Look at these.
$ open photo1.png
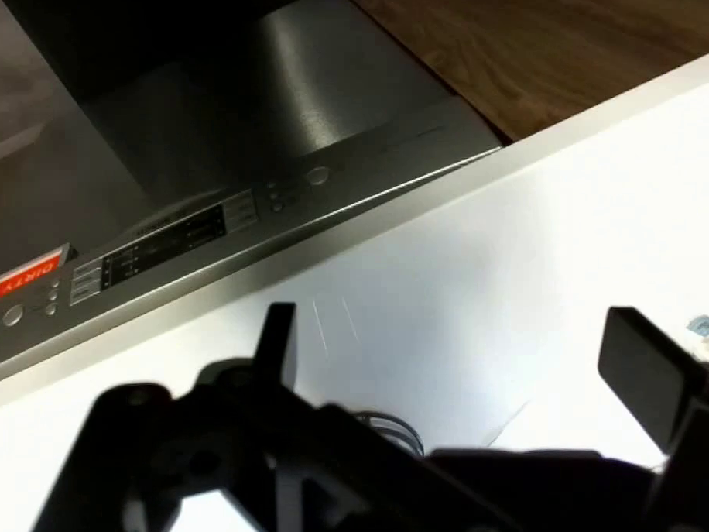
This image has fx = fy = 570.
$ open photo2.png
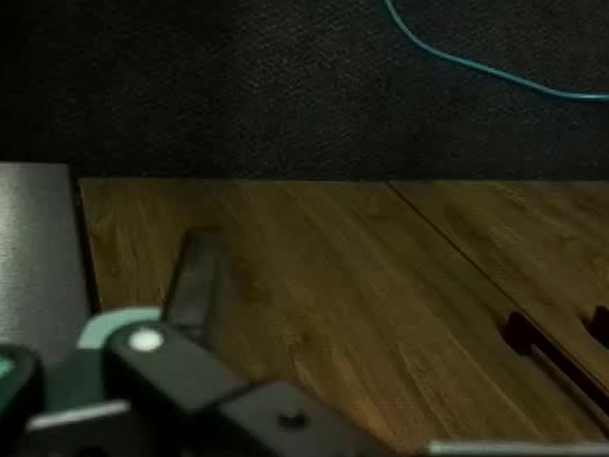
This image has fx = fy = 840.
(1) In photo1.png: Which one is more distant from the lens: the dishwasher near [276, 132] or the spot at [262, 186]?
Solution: dishwasher near [276, 132]
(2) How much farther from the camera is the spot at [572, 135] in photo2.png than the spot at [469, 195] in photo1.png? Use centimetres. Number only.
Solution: 105.6
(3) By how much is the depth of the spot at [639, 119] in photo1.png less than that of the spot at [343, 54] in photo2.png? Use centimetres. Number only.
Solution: 85.9
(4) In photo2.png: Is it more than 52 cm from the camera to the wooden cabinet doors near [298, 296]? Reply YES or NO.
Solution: YES
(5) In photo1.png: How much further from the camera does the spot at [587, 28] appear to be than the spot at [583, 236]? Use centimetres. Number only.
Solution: 13.4
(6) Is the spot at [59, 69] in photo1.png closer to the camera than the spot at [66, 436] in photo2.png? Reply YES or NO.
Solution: NO
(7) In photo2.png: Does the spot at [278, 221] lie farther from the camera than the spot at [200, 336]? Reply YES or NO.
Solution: YES
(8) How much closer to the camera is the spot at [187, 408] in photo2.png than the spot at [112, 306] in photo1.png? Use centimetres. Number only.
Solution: 35.4
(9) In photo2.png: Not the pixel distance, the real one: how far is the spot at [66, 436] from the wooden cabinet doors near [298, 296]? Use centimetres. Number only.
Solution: 79.7
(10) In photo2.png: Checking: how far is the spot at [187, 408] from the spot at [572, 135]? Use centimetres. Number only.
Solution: 143.8
